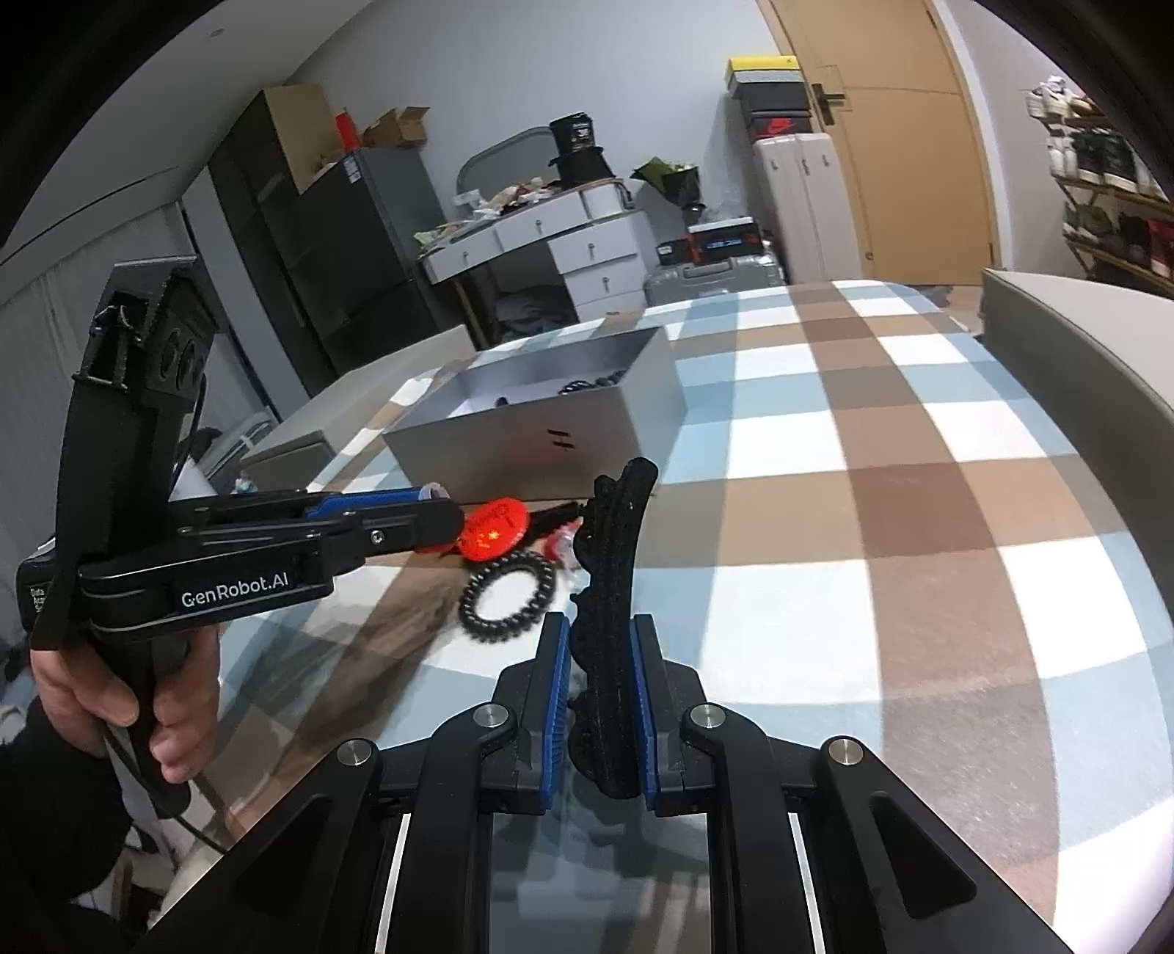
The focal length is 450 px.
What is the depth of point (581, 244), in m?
1.554
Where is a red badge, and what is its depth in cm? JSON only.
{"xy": [495, 528], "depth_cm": 23.6}
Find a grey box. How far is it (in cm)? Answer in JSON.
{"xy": [544, 445], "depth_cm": 24.3}
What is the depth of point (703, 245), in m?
1.257
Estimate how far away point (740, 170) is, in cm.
153.1
